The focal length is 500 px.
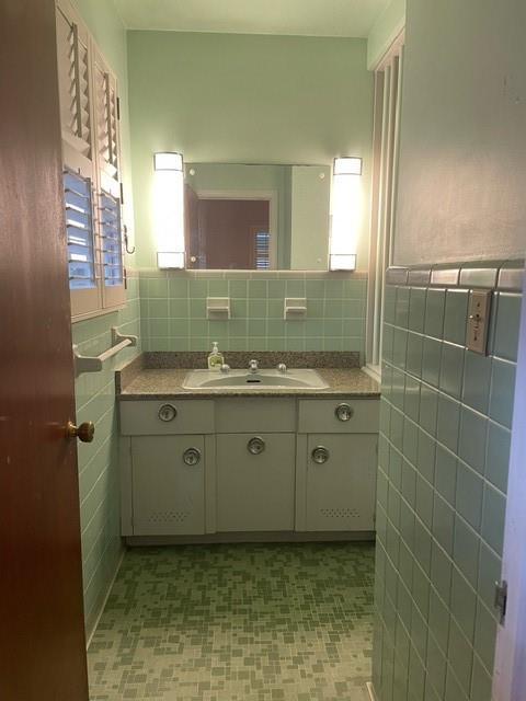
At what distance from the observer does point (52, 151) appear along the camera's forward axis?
3.42 ft

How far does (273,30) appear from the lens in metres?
2.42

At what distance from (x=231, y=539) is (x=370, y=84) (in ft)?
7.82

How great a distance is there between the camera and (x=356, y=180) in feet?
8.46

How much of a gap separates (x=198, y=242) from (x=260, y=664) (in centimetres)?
190

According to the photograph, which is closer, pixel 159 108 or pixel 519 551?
pixel 519 551

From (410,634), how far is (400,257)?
93cm

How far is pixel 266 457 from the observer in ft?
7.58

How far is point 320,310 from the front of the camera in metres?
2.71

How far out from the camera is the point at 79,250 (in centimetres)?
152

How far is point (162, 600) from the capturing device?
2.04 meters

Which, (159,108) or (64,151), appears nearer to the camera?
(64,151)

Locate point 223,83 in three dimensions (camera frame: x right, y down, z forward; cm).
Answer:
(-20, -134, 250)

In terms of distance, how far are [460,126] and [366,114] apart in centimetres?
177

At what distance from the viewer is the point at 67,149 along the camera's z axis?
4.57ft

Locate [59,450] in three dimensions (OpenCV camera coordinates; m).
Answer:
(-0.43, 0.21, 1.06)

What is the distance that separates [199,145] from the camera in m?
2.54

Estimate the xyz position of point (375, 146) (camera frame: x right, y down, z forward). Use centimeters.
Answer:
(58, -105, 257)

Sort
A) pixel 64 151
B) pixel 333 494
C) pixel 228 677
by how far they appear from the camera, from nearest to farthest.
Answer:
pixel 64 151 → pixel 228 677 → pixel 333 494

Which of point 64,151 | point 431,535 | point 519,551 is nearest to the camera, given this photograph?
point 519,551

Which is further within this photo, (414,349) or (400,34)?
(400,34)

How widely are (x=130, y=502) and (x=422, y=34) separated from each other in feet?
6.80

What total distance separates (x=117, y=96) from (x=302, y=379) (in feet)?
5.04
